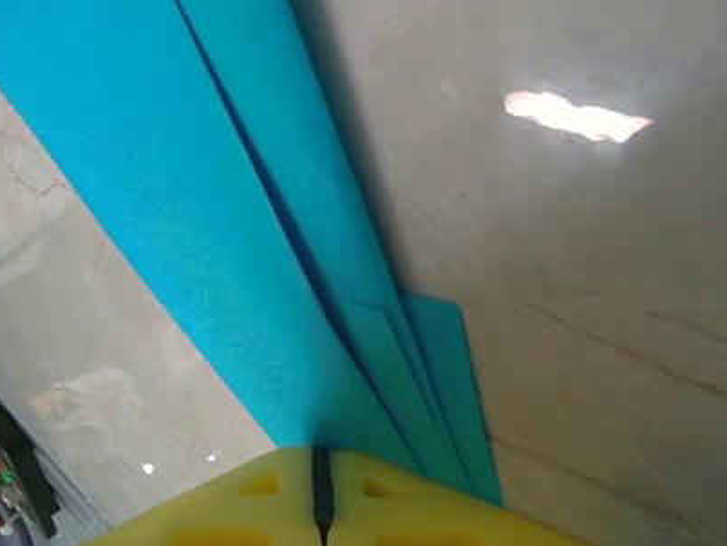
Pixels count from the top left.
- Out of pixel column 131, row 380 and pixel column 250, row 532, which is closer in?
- Pixel column 131, row 380 and pixel column 250, row 532 differ in depth, and the closer of them is pixel column 250, row 532.
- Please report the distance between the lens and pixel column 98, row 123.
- The distance from the camera to pixel column 98, row 123 comes out to 0.083 meters.
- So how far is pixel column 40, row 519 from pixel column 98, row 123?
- Measured point to point, pixel column 40, row 519 and pixel column 98, row 123 are 0.288 meters apart.
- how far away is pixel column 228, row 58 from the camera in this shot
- The camera sees pixel column 228, row 58 at a depth of 0.063 meters.
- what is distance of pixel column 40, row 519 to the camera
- From where the picture was taken, pixel column 40, row 519 is about 0.315 meters away.
